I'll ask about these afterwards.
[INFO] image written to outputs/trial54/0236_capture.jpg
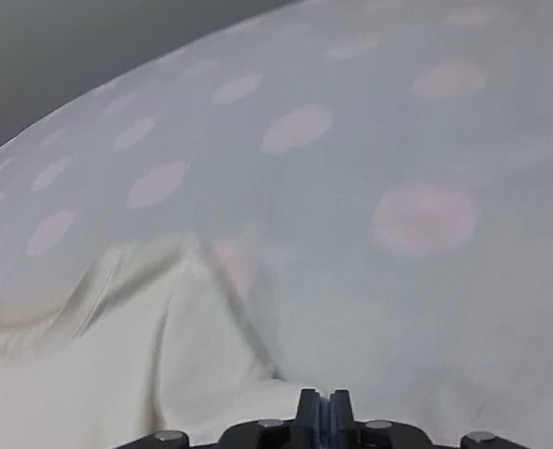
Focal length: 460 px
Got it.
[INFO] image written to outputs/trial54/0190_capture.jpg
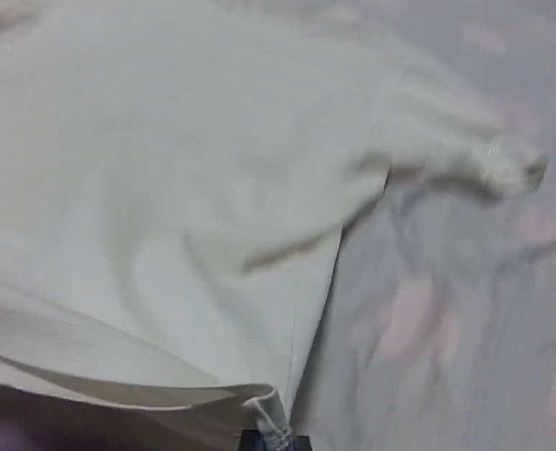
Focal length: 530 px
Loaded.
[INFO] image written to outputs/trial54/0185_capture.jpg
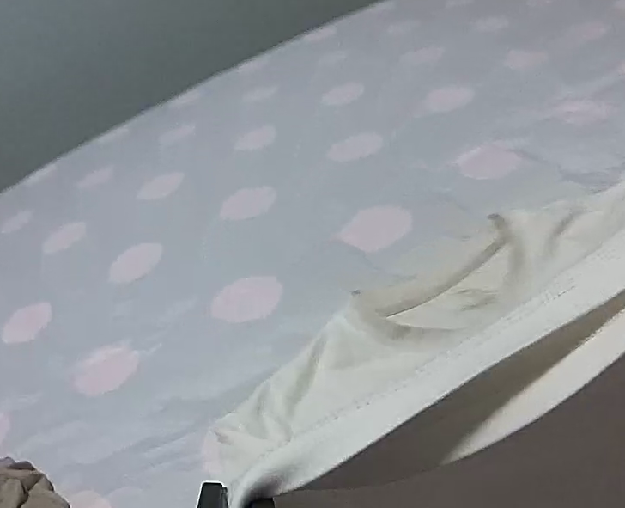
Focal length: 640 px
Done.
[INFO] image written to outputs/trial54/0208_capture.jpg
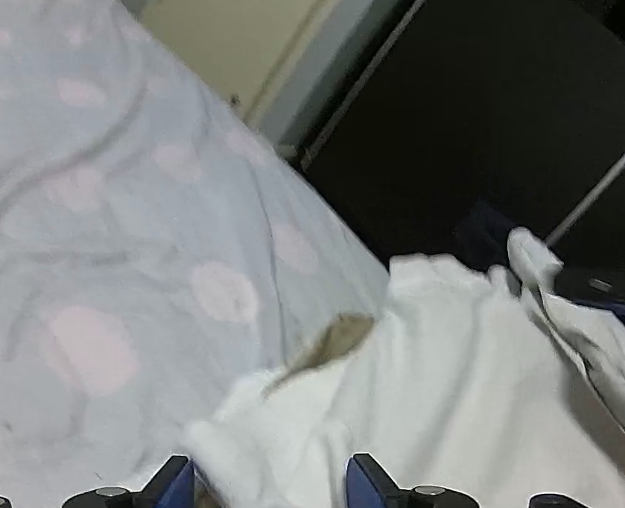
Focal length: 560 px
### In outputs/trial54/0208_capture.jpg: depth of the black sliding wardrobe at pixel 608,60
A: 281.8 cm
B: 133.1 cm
B

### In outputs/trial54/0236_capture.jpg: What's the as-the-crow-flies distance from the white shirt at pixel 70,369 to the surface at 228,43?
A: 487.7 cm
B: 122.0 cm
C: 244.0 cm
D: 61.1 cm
D

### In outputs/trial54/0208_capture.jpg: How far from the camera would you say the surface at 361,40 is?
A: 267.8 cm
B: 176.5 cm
B

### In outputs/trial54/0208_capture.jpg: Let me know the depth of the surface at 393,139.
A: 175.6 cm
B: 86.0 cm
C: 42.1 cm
A

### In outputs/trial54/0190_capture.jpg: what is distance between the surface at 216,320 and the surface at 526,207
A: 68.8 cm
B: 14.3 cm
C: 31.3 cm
C

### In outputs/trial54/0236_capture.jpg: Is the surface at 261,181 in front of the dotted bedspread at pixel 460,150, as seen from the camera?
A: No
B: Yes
A

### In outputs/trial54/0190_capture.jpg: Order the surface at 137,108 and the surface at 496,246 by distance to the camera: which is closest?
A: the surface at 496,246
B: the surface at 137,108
A

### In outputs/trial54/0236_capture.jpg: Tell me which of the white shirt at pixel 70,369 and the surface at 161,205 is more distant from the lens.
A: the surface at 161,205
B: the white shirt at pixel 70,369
A

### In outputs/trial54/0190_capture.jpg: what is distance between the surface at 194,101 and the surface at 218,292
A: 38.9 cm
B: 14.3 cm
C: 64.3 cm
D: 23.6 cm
D

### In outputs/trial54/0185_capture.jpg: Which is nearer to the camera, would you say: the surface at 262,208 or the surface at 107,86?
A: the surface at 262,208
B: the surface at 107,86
A

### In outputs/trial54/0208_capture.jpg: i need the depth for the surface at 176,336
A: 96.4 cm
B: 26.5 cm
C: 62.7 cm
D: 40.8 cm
D

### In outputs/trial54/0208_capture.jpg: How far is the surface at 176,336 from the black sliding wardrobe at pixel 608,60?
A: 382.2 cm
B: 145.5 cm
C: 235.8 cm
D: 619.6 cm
B

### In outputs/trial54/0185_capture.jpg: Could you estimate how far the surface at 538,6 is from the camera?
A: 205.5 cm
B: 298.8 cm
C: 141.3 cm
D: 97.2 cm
D

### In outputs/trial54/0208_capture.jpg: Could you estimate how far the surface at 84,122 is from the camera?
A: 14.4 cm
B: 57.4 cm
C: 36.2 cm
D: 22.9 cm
B

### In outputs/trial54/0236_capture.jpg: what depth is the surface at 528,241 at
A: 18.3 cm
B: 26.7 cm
B

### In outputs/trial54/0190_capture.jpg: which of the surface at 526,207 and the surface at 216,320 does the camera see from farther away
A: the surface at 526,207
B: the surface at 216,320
A

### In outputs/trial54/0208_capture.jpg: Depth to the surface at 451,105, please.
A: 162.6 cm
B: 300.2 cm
A

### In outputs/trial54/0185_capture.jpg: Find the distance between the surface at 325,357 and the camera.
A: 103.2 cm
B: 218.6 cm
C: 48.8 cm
C

